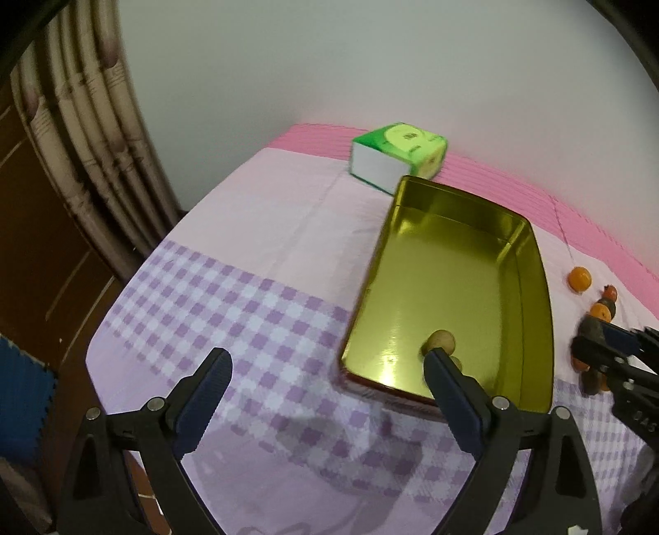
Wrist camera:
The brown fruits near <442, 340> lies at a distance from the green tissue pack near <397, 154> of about 0.223 meters.
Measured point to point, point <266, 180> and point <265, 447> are 0.336 meters apart.
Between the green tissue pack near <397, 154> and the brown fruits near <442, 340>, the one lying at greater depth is the green tissue pack.
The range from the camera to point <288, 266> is 0.255 meters.
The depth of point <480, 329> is 0.211 meters.
